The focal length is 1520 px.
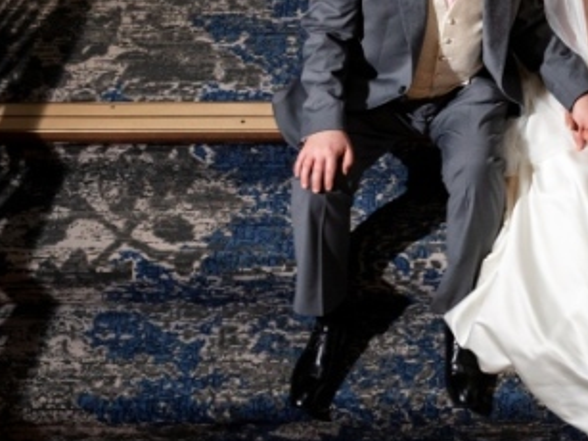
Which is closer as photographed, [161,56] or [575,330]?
[575,330]

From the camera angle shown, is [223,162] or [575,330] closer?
[575,330]

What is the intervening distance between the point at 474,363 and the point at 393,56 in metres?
0.76

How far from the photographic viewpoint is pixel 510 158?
3.64m

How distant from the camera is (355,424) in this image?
372cm

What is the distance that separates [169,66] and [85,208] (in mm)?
478

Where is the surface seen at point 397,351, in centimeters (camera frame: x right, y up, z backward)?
(26, -33, -380)

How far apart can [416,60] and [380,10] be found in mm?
149

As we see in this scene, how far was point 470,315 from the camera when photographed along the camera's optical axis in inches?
142

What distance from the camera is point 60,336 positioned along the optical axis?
12.9 ft

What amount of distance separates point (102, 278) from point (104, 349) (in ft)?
0.64

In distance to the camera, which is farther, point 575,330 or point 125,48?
point 125,48

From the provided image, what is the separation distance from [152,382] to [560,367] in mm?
1031

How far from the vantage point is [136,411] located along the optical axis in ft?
12.3

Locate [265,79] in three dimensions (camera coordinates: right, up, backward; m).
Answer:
(-0.08, 0.38, -4.17)

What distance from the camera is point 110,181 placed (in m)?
4.12

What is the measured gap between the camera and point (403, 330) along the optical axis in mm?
3854

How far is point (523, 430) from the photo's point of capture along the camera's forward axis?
12.2 ft

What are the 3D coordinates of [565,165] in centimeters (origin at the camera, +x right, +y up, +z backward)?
(63, 13, -349)

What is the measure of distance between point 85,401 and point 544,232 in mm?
1203

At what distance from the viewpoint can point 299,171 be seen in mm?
3517
